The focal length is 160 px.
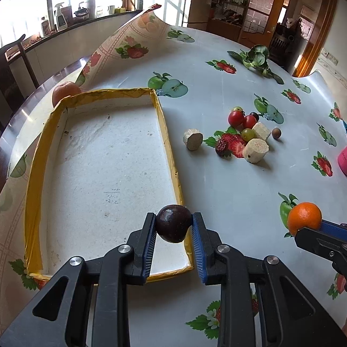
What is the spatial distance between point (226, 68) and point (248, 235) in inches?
16.76

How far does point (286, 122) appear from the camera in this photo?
33.0cm

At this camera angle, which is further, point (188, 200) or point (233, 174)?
point (233, 174)

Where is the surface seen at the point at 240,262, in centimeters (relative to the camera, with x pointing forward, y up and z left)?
(6.6, -4.3, -3.2)

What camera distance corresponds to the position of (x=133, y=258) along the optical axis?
0.077 m

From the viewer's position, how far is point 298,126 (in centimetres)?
33.1

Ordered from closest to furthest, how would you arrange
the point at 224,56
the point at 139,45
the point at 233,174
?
the point at 233,174
the point at 139,45
the point at 224,56

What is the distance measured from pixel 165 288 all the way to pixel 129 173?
0.509ft

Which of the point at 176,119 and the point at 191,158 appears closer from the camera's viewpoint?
the point at 191,158

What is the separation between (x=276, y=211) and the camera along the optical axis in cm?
20.9

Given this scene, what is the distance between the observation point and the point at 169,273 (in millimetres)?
133

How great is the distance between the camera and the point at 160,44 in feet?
1.246

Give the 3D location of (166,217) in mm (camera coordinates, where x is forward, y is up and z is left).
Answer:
(111, -31, 5)

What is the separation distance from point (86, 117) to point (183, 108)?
7.46 inches

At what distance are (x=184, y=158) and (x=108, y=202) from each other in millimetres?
126

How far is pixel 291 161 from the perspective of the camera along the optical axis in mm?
267

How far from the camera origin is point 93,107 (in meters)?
0.272
